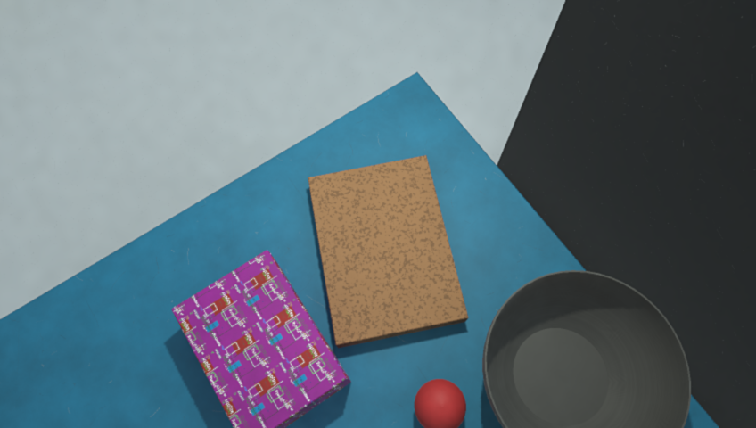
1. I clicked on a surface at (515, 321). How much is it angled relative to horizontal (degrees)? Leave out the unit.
49
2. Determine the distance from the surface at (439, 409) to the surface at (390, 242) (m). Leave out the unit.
0.200
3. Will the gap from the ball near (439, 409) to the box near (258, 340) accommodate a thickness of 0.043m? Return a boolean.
true
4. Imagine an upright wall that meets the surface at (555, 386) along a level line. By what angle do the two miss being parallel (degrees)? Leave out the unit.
90
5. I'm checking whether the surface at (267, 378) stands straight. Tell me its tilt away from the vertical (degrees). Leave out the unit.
90
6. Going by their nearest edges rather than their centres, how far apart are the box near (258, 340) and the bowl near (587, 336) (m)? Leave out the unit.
0.141
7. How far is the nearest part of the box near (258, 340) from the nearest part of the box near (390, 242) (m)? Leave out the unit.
0.008
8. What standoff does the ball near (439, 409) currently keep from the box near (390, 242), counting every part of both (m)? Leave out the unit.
0.059
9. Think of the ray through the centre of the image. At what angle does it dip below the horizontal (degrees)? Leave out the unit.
69
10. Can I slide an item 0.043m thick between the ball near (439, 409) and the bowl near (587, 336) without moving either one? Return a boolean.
false
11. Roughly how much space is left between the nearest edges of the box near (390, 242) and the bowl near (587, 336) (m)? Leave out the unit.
0.036
